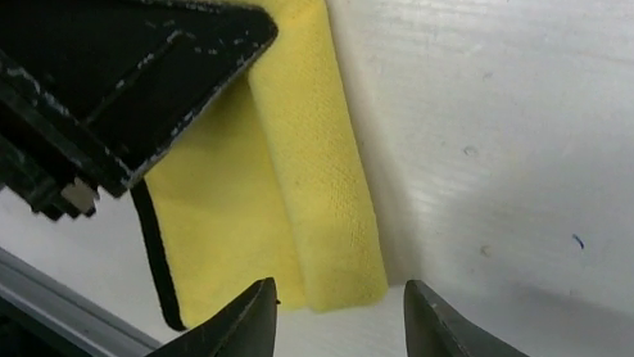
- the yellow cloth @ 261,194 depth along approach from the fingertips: 7.1 centimetres.
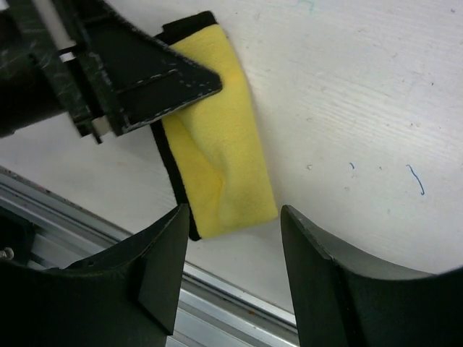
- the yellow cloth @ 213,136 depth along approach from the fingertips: 7.2 centimetres.
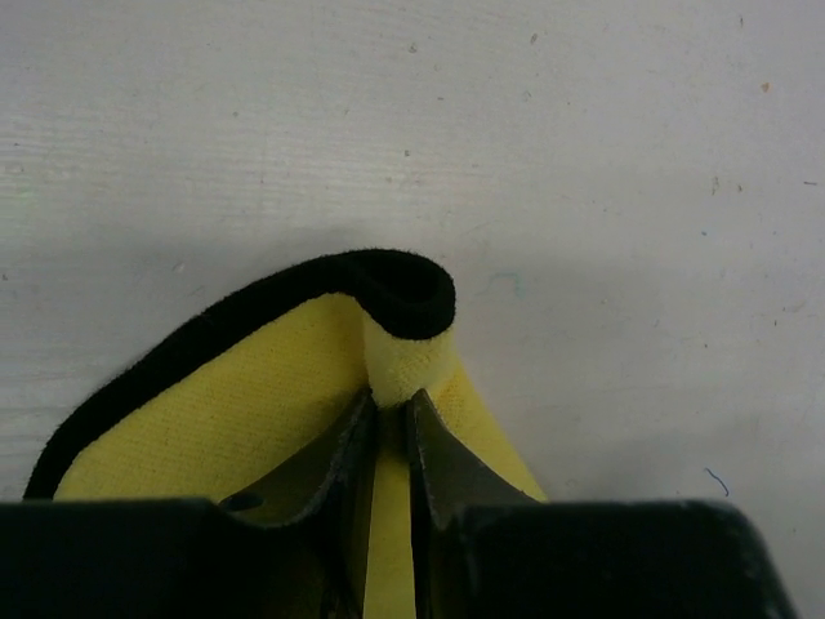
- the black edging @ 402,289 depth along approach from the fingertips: 1.9 centimetres.
